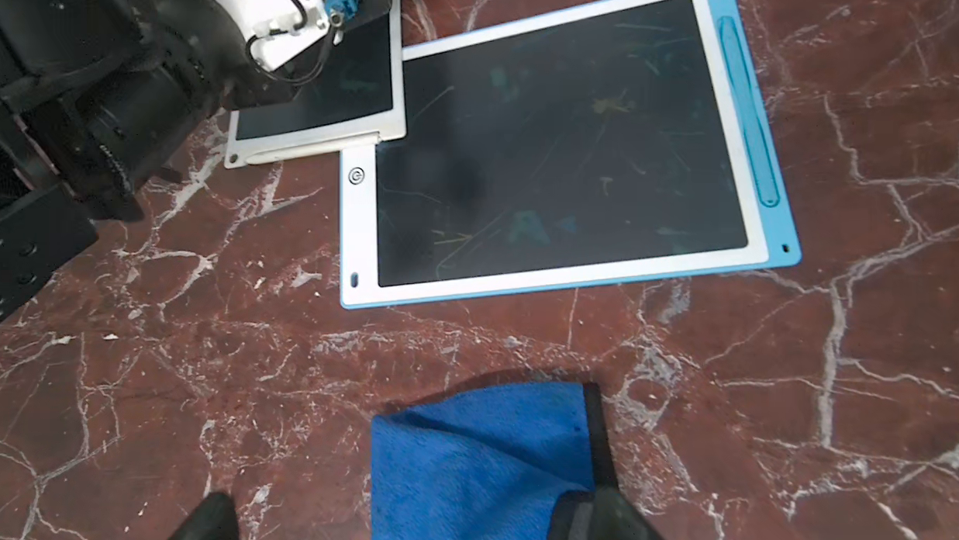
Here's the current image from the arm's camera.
how wide would u say the tablet located at (584, 163) is
18.8 centimeters

Depth to the tablet located at (584, 163), please.
35.2 centimeters

Estimate how far from the lens the blue cloth is.
29.8 centimeters

